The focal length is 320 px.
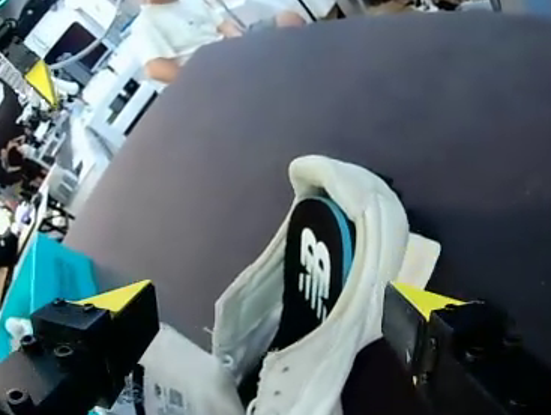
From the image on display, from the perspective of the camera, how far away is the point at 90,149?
8.226 feet

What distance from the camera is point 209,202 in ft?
1.427

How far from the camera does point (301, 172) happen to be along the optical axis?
0.183 m

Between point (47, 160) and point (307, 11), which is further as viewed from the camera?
point (47, 160)

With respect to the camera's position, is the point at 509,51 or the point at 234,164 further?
the point at 234,164

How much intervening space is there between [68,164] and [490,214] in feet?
10.840

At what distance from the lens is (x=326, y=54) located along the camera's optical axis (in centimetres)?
43.7

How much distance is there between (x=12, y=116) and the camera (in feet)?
9.756

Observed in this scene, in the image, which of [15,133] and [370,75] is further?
[15,133]

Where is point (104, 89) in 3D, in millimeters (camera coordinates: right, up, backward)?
(-1073, 706, -1674)

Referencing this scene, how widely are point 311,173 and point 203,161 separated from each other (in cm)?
35.5

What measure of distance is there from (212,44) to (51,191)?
6.350 ft

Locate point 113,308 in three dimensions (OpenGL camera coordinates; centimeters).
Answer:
(-4.6, -3.1, -8.0)

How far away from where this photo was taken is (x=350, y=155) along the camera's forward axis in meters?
0.320

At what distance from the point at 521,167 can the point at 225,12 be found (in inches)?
62.81

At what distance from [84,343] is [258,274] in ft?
0.478

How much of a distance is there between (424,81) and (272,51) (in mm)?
343

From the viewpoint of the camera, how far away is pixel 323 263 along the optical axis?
18.5 centimetres

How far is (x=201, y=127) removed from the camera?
56.8cm

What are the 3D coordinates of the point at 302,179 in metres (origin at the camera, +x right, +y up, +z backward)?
(0.016, 0.016, -0.187)

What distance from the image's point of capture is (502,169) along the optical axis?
0.210 meters

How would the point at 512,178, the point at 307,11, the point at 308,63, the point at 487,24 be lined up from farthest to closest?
the point at 307,11
the point at 308,63
the point at 487,24
the point at 512,178

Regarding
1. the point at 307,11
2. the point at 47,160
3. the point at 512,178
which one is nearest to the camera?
the point at 512,178
